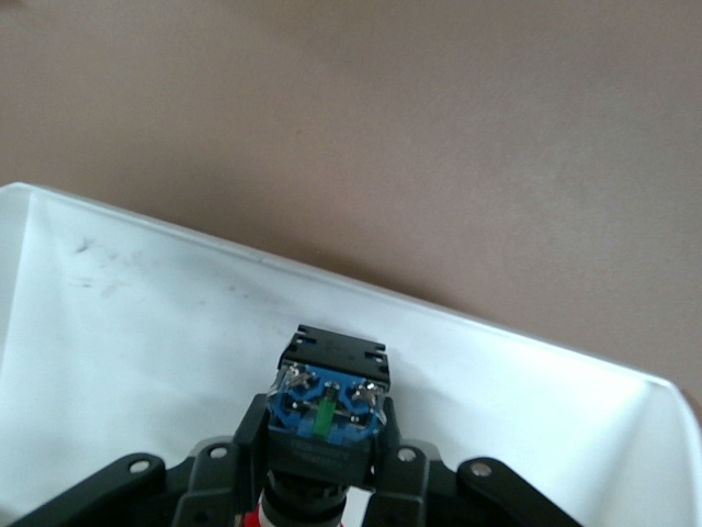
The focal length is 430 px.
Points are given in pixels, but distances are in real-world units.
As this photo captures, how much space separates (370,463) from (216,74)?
0.879ft

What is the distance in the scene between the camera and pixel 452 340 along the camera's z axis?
0.22m

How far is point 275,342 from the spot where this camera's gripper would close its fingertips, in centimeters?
7.0

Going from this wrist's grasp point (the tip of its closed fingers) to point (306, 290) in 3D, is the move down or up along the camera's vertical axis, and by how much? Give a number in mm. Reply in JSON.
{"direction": "up", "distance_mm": 47}

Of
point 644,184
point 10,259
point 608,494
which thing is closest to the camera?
point 10,259

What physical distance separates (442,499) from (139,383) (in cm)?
19.1

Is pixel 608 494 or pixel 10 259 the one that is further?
pixel 608 494

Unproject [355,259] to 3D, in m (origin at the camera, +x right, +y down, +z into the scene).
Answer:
(0.001, -0.004, 0.298)

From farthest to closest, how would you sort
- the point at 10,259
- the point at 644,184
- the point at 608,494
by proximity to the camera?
the point at 644,184, the point at 608,494, the point at 10,259

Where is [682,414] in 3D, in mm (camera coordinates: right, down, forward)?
(167, 76, 213)

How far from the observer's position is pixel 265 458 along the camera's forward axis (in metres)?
0.14

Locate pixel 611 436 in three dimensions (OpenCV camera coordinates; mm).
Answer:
(142, 95, 232)

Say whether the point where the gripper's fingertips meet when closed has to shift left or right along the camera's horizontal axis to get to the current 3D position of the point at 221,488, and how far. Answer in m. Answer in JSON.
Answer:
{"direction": "left", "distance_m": 0.021}

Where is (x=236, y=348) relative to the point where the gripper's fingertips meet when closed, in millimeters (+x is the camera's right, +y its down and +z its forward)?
(-53, -14, 67)

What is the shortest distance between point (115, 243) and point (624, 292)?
30.8 centimetres

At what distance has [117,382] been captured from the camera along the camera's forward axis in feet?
0.75

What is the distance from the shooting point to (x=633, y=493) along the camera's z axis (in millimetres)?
219

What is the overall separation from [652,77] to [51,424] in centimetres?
40.1

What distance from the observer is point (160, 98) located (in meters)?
0.29

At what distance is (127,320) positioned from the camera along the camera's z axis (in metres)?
0.22

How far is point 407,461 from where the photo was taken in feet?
0.37

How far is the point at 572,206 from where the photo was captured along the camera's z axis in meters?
0.28

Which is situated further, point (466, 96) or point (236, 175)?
point (236, 175)

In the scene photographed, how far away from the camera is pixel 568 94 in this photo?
269 mm

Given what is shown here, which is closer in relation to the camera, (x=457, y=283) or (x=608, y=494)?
(x=608, y=494)

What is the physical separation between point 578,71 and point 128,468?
0.31m

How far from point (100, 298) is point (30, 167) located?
18.1cm
